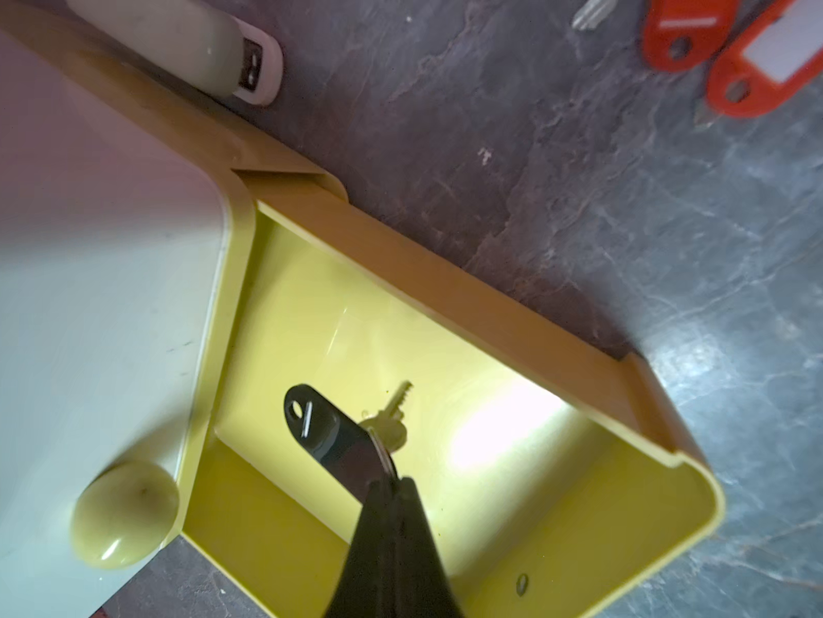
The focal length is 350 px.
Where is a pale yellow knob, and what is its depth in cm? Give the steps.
Pixel: (125, 518)
Edge pixels: (97, 476), (150, 553)
Apparent size = sqrt((150 - 97)^2 + (553 - 476)^2) = 93 px
Real size: about 2.8 cm
Depth = focal length * real size / apparent size = 350 * 2.8 / 93 = 10.5 cm
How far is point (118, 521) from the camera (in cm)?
10.5
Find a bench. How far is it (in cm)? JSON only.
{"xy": [598, 160], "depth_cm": 12.6}
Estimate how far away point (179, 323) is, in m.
0.107
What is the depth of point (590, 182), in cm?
12.8
